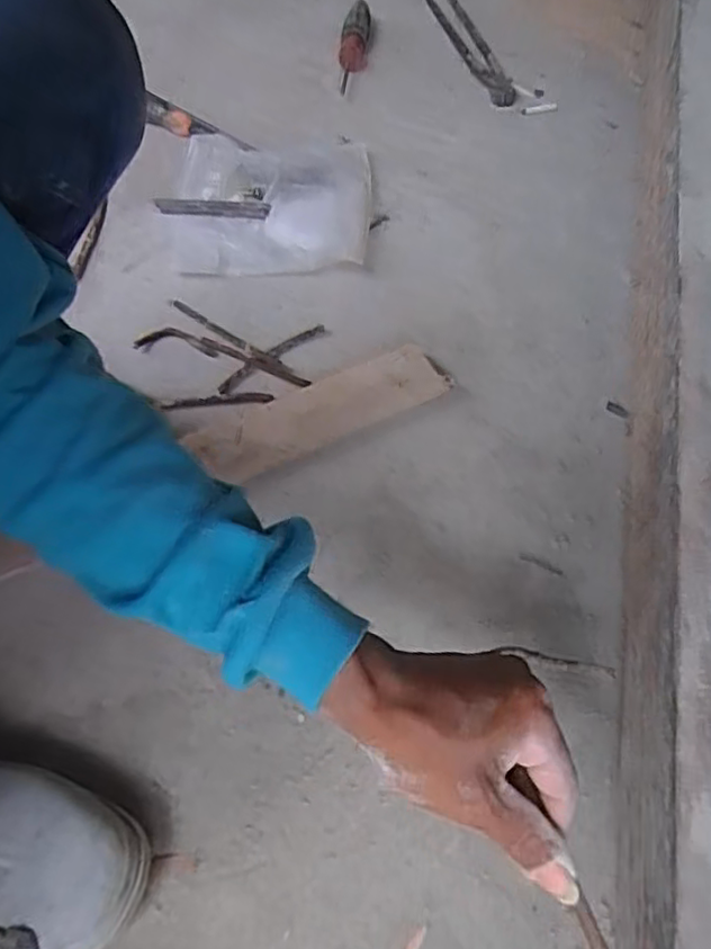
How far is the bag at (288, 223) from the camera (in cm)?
71.9
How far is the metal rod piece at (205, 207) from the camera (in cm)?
72.6
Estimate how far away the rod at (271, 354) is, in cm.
64.5
